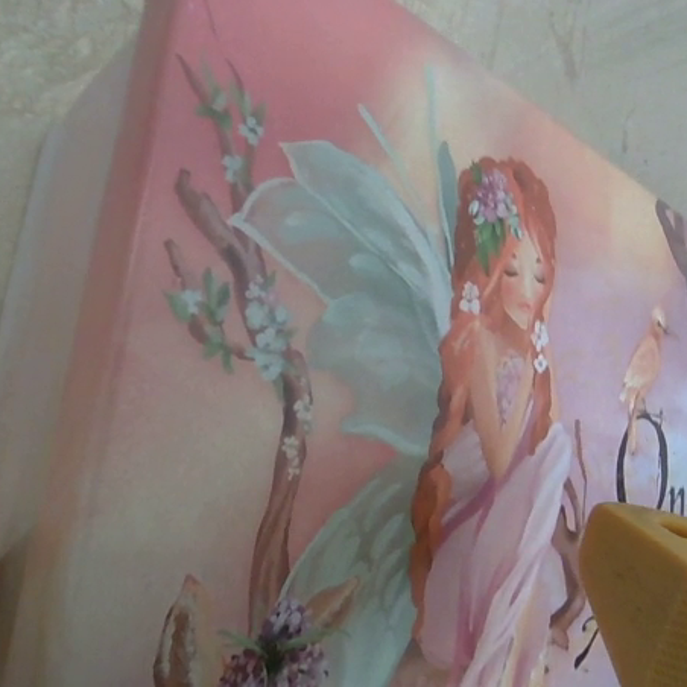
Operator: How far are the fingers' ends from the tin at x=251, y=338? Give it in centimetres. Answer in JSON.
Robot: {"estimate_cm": 3.7}
